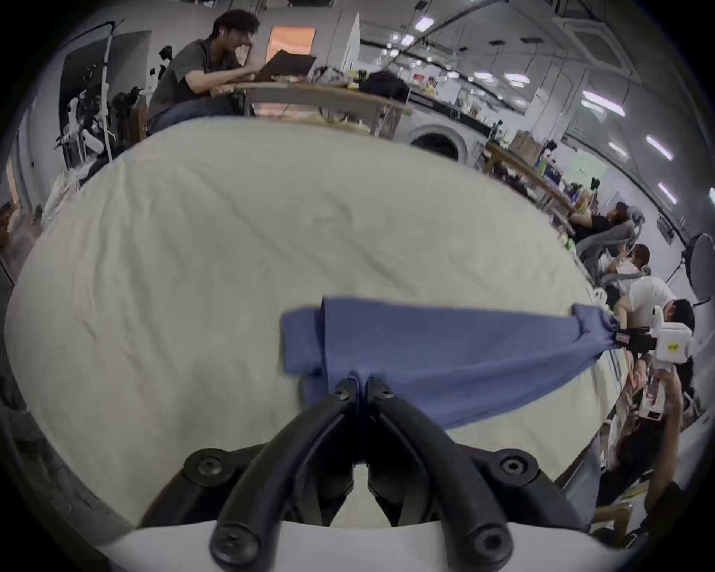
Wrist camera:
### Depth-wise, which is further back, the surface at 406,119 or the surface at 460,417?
the surface at 406,119

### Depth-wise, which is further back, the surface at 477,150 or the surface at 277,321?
the surface at 477,150

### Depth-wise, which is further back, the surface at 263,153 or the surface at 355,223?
the surface at 263,153

